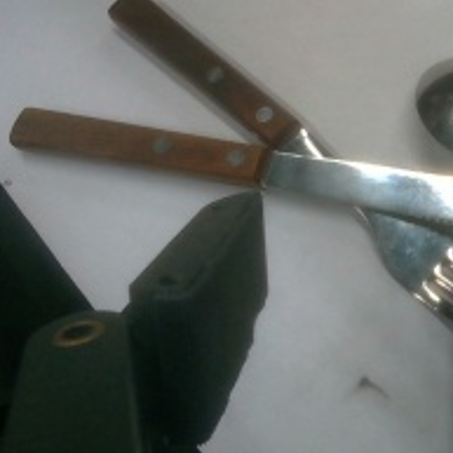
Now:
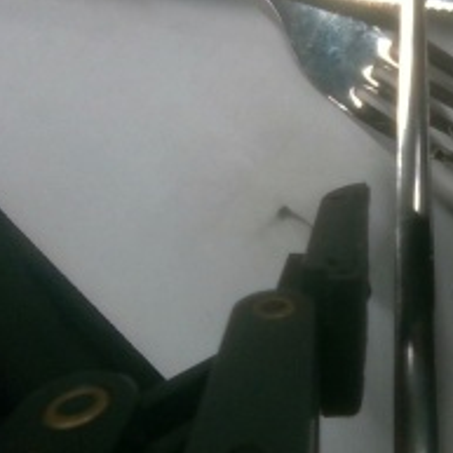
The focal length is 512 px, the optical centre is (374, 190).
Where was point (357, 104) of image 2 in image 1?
[431, 295]
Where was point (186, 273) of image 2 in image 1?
[282, 431]
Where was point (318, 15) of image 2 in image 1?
[398, 225]
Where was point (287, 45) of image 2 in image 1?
[372, 246]
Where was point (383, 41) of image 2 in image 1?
[449, 245]
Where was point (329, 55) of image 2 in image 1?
[407, 255]
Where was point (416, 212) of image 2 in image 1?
out of view
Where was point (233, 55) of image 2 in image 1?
[330, 251]
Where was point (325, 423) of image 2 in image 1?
out of view
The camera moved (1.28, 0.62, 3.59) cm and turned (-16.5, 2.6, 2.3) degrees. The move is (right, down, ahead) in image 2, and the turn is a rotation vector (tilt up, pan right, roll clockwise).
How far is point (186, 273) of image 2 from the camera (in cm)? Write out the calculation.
In image 1: (282, 431)
Lens distortion: small
Without the rotation = (282, 431) rotated by (16.5, -2.6, -2.3) degrees = (273, 273)
Disparity in x = 273 - 186 = 87 px
Pixels from centre = 273 - 374 = -101 px
Depth = (focal length · move right - pixels from centre · move ahead) / disparity = (512 · 1.28 - (-101) · 3.59) / 87 = (655.36 - (-362.59)) / 87 = 1017.95 / 87 = 11.7 cm
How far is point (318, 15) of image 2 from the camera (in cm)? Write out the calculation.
In image 1: (398, 225)
Lens distortion: small
Without the rotation = (398, 225) rotated by (16.5, -2.6, -2.3) degrees = (373, 75)
Disparity in y = 75 - 15 = 60 px
Pixels from centre = 75 - 190 = -115 px
Depth = (focal length · move down - pixels from centre · move ahead) / disparity = (512 · 0.62 - (-115) · 3.59) / 60 = (317.44 - (-412.85)) / 60 = 730.29 / 60 = 12.2 cm
